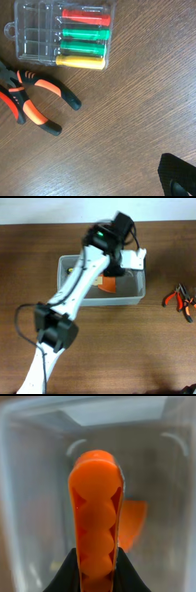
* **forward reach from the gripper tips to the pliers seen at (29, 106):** 13.8 centimetres.
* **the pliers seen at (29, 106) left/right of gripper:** Left.
